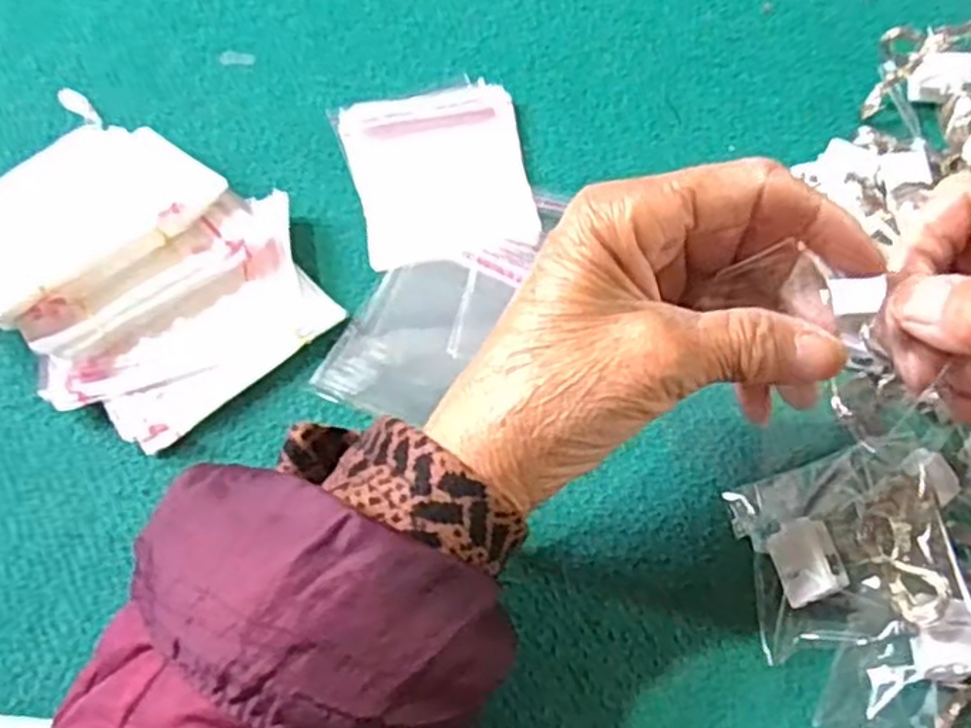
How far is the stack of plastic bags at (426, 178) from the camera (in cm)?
39.4
